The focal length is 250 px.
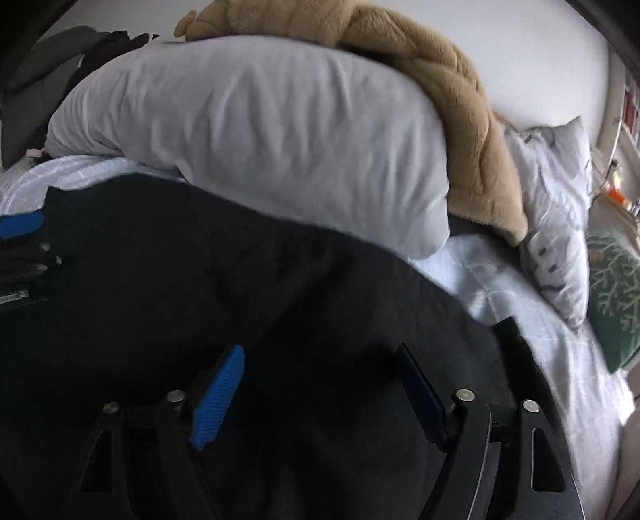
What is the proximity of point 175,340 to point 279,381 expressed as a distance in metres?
0.06

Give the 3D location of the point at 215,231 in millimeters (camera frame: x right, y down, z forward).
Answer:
(-74, -21, 167)

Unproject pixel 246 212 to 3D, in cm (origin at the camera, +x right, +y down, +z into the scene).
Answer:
(-5.7, -3.8, 18.7)

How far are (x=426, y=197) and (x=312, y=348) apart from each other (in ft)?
0.57

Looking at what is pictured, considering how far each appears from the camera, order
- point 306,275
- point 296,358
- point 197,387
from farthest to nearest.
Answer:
point 306,275 > point 296,358 > point 197,387

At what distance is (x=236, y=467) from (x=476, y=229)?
46.2cm

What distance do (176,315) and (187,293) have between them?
0.02 m

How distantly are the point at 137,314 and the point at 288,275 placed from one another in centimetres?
9.6

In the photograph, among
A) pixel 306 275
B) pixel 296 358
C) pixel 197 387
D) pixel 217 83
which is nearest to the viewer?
pixel 197 387

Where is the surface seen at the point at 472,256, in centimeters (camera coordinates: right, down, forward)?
(23.0, -0.8, 32.7)

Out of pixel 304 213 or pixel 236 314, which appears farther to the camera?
pixel 304 213

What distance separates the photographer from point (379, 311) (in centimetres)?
14.0

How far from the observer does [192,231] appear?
0.16 meters

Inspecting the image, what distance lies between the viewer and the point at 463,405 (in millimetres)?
60

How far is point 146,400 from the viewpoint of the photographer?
8.4 cm

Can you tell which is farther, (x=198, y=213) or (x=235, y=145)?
(x=235, y=145)

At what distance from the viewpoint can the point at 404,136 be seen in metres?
0.21

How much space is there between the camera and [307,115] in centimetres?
20.5

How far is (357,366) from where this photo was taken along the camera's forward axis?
0.12 metres

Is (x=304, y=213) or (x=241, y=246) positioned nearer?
(x=241, y=246)

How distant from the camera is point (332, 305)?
0.14 metres

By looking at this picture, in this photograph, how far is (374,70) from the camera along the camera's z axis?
210mm

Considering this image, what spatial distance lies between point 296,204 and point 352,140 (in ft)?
0.27
